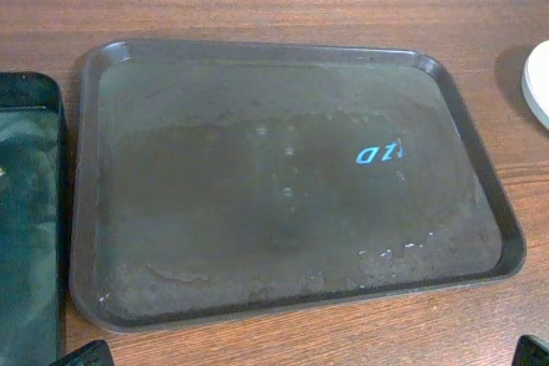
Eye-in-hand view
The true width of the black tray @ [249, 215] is 0.410 metres.
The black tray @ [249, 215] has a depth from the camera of 0.364 metres.
